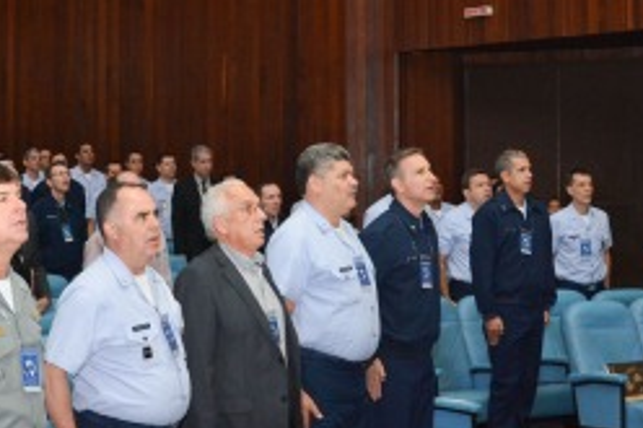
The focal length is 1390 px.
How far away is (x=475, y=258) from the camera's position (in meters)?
6.05

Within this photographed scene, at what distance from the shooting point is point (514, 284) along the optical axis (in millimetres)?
6029

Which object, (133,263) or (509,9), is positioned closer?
(133,263)

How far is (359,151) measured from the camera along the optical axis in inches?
381

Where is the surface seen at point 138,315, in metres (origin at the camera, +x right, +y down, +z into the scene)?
(-0.44, 0.24, 3.35)

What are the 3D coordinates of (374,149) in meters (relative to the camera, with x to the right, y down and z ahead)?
(0.37, -0.45, 9.68)

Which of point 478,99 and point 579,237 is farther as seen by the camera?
point 478,99

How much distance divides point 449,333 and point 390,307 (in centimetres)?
175

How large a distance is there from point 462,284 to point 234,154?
9.77 ft

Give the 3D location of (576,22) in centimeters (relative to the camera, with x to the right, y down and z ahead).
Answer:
(155, -117, 850)

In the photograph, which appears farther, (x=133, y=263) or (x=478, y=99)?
(x=478, y=99)

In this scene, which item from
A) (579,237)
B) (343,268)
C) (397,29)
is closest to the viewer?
(343,268)

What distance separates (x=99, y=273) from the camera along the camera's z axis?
3.33 meters

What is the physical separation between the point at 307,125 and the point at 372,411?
561cm

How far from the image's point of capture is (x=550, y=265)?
6.15 meters

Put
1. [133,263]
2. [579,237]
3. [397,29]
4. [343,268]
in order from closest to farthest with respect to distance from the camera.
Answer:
1. [133,263]
2. [343,268]
3. [579,237]
4. [397,29]

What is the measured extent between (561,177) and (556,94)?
1.93 feet

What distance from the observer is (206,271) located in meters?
3.70

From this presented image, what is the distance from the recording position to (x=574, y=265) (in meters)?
7.62

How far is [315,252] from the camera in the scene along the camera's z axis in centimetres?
417

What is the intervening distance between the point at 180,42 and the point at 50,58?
1400 millimetres

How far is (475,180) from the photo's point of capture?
7744 mm

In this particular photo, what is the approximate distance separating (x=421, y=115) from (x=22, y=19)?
3938mm
